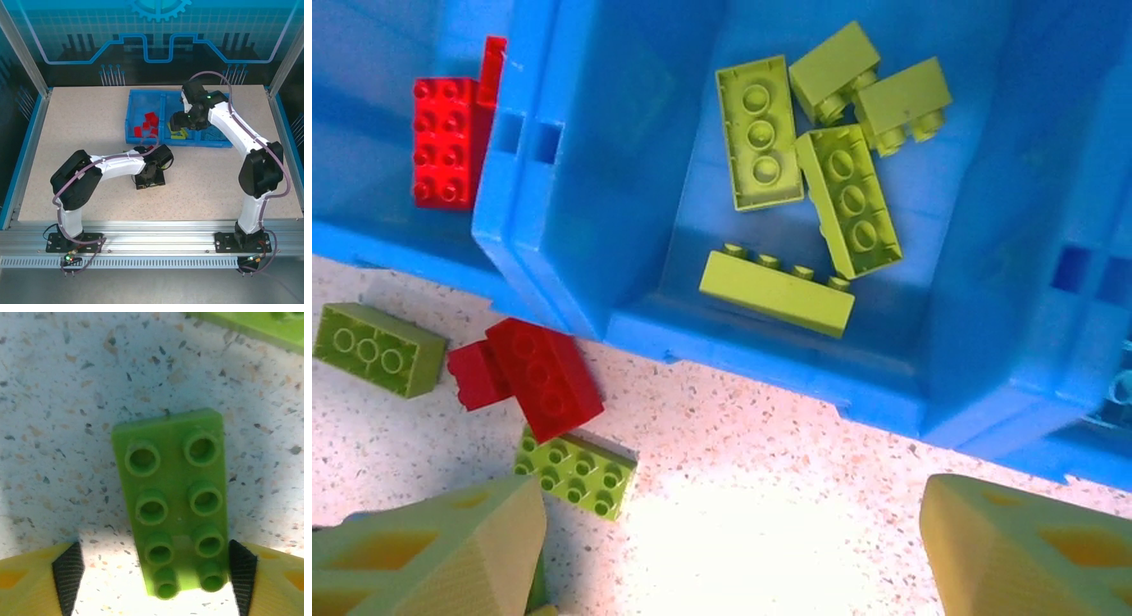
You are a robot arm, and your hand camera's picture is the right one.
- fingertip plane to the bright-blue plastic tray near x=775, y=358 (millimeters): 98
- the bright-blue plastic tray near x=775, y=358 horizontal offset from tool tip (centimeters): 1.8 right
